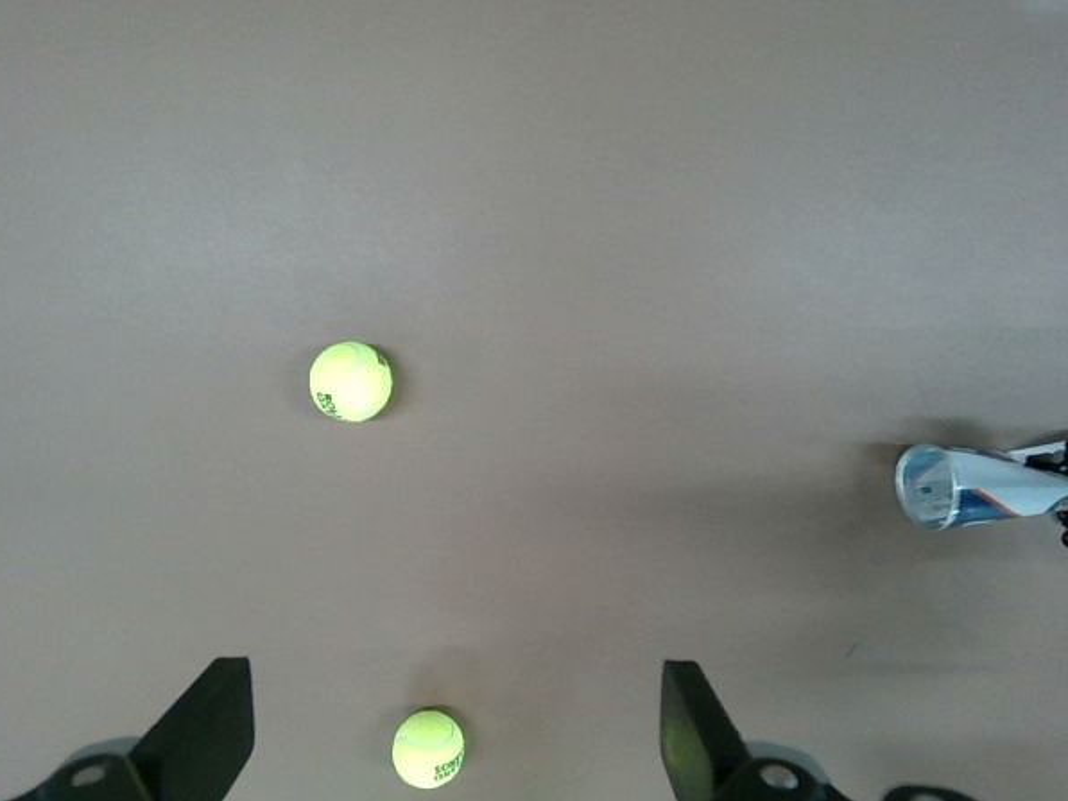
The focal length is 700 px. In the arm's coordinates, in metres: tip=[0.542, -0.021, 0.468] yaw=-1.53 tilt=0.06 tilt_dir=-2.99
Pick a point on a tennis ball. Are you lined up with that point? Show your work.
Tennis ball: pixel (348, 371)
Going straight down, the gripper lands at: (485, 430)
Error right in the picture ≈ -0.110 m
Error up in the picture ≈ 0.059 m
Picture right, in the arm's axes = (cos(yaw), sin(yaw)) = (cos(-1.53), sin(-1.53)) = (0.041, -0.999)
Picture up, in the arm's axes = (-sin(yaw), cos(yaw)) = (0.999, 0.041)
Move = error right · picture right + error up · picture up = -0.110 · (0.041, -0.999) + 0.059 · (0.999, 0.041) = (0.054, 0.112) m
Target = tip + move = (0.542, -0.021) + (0.054, 0.112) = (0.596, 0.091) m
Length of the move = √(0.054² + 0.112²) = 0.124 m
Lined up (within 0.02 m)? 0.124 ≥ 0.02, so no
